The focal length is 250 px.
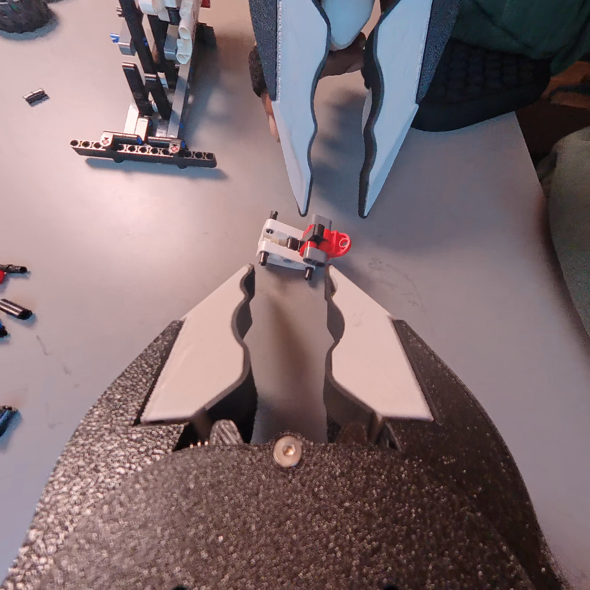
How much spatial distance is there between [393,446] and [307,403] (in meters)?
0.09

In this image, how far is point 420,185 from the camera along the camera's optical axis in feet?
0.67

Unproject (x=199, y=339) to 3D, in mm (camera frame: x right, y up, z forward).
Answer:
(-33, -15, 86)

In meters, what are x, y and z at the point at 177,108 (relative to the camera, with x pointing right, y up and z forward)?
(-0.093, 0.147, 0.195)

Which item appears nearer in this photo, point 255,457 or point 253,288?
point 255,457

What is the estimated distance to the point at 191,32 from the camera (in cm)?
16.8

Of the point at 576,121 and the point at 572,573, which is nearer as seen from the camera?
the point at 572,573

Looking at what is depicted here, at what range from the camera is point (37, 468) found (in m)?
0.12

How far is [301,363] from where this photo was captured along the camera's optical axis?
0.15 m

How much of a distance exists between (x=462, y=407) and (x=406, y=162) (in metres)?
0.21

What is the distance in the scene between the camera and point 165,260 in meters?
0.17

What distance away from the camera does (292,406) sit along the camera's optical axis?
144 mm

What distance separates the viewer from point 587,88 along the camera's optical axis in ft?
4.29

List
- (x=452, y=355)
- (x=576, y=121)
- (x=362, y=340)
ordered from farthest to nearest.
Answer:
(x=576, y=121)
(x=452, y=355)
(x=362, y=340)

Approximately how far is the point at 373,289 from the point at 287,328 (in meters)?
0.07

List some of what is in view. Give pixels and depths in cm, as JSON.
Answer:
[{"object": "table", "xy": [127, 223], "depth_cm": 17.4}]

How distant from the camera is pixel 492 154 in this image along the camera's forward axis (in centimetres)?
22.2

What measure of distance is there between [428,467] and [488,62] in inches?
13.57
